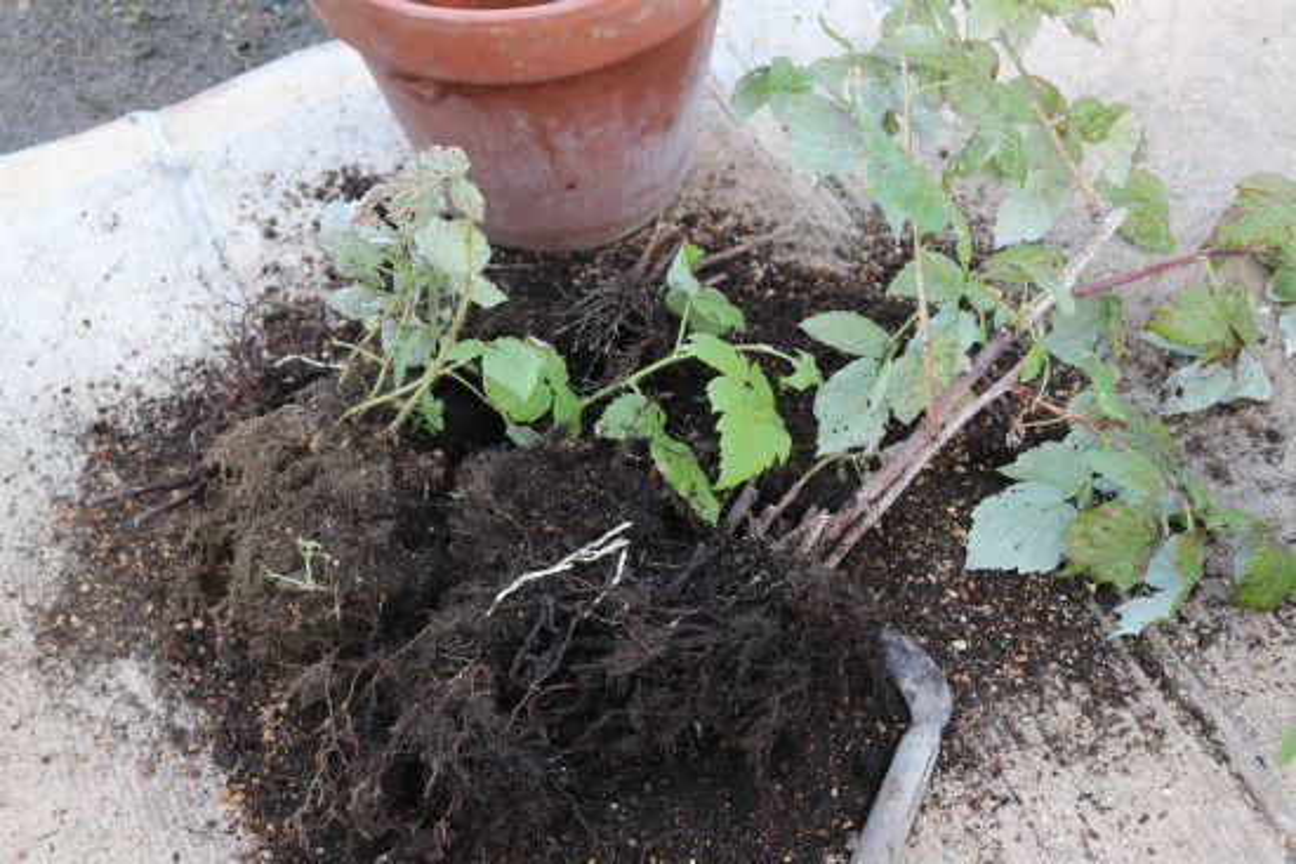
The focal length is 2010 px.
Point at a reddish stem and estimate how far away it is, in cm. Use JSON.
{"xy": [1160, 269], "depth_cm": 122.3}
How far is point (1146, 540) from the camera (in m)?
1.210
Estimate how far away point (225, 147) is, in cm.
149.5
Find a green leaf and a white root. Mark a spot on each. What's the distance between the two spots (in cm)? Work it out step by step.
Green leaf: at (910, 189), depth ≈ 105.9 cm
White root: at (571, 561), depth ≈ 116.7 cm
Difference across the image ≈ 27.3 cm
Depth difference = 116.7 - 105.9 = 10.8 cm
Total distance = √(difference across the image² + depth difference²) = √(27.3² + 10.8²) = 29.4 cm
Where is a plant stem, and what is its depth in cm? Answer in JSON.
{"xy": [948, 401], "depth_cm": 119.7}
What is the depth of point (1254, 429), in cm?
134.7
